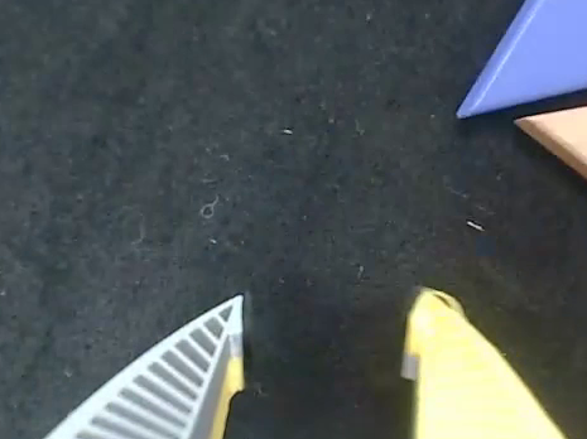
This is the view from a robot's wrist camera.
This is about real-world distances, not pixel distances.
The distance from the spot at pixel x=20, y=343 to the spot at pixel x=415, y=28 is 121 mm.
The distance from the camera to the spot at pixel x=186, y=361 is 105 mm.
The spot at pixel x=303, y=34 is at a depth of 137 mm.
